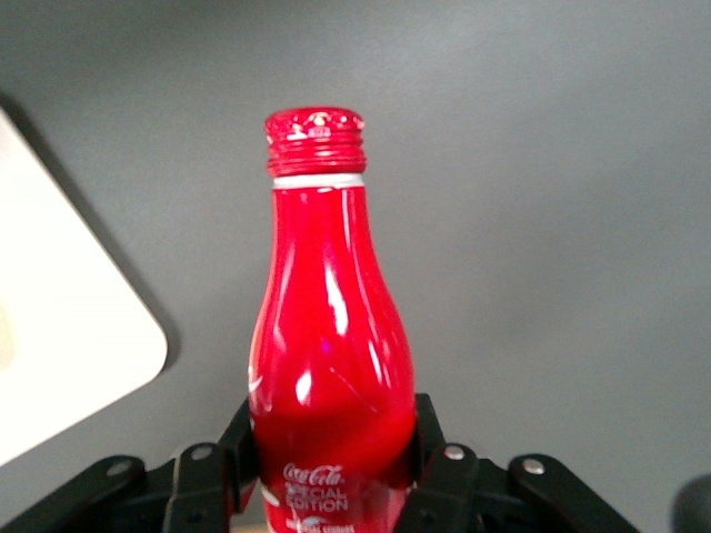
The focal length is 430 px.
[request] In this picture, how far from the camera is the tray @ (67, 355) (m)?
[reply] about 0.361m
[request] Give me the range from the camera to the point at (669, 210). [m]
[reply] about 0.390m
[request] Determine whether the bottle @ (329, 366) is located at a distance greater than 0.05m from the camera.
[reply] yes
